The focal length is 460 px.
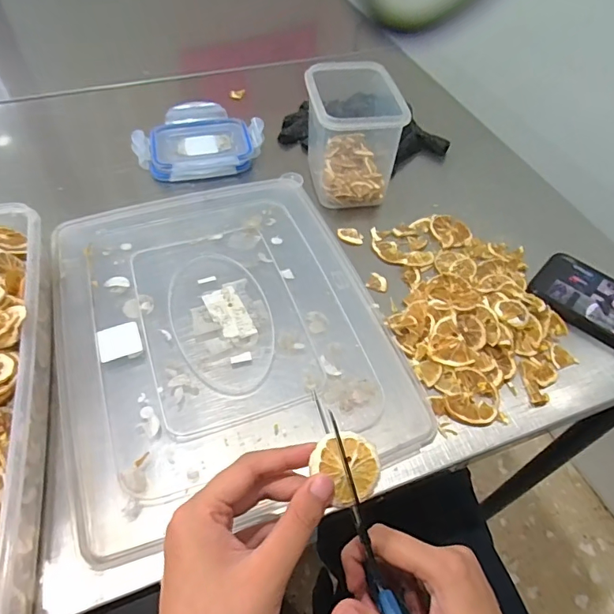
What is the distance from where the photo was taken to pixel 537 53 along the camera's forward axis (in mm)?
1159

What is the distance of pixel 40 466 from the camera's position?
34.0 centimetres

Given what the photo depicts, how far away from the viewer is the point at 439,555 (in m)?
0.272

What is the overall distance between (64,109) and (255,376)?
2.030 meters

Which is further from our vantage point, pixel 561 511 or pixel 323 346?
pixel 561 511

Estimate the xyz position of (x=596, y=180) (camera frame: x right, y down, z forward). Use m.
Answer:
(0.744, -0.326, 1.191)

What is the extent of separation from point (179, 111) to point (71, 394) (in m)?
0.400

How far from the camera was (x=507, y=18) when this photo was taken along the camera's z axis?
116.7cm

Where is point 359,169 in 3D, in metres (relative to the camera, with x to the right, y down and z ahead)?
(0.064, -0.167, 0.562)

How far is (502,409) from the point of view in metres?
0.393

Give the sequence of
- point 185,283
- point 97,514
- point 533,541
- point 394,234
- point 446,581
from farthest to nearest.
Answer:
point 533,541 → point 394,234 → point 185,283 → point 97,514 → point 446,581

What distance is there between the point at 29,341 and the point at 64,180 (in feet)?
6.737

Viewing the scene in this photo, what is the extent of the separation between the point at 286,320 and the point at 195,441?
0.136 m

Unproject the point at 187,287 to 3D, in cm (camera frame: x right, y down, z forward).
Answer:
(-11.7, -1.9, 45.4)

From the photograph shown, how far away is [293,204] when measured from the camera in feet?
1.755

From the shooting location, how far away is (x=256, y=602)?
222mm

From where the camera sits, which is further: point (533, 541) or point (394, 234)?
point (533, 541)

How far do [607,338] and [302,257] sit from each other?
0.303 meters

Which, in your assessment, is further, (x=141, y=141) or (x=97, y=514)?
(x=141, y=141)

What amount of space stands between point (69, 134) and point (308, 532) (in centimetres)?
221.0

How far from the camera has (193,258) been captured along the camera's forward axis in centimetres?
48.0

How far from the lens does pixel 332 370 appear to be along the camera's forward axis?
40.4 cm

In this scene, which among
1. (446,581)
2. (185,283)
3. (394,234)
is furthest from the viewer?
(394,234)
